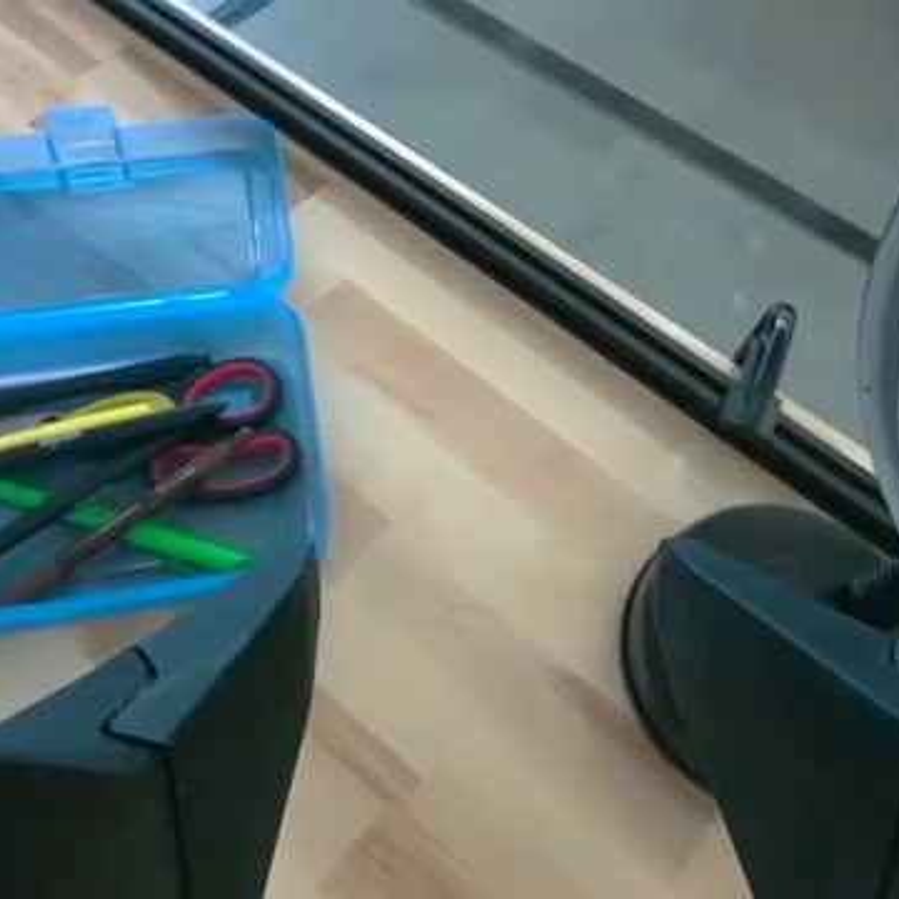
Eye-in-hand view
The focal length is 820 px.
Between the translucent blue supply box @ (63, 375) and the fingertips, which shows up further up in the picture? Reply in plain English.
The translucent blue supply box @ (63, 375) is further up in the picture.
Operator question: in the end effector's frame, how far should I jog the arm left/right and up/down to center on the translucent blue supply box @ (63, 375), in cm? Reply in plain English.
The in-plane displacement from the gripper axis to the translucent blue supply box @ (63, 375) amounts to 19 centimeters to the left and 5 centimeters down.
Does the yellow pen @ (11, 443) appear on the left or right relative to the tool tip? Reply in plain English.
From the hand's current position, the yellow pen @ (11, 443) is to the left.
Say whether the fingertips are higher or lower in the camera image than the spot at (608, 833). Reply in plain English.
The fingertips are higher in the camera image.
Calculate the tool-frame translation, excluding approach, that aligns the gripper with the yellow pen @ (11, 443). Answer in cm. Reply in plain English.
To line the gripper up with the yellow pen @ (11, 443) in its own frame, it should move 20 centimeters to the left and 7 centimeters down.
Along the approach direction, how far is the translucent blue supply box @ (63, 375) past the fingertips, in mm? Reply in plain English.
Moving straight along its axis, the tool tip reaches the level of the translucent blue supply box @ (63, 375) after 281 millimeters.
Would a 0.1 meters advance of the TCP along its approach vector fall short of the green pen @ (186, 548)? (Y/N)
Y.
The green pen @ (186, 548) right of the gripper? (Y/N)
N.
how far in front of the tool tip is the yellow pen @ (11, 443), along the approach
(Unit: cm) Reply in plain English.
The fingertips would draw even with the yellow pen @ (11, 443) after a forward move of 25 centimeters.
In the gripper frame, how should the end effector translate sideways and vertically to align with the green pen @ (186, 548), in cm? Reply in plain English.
The sideways and vertical offset from the gripper's axis to the green pen @ (186, 548) is 12 centimeters to the left and 11 centimeters down.
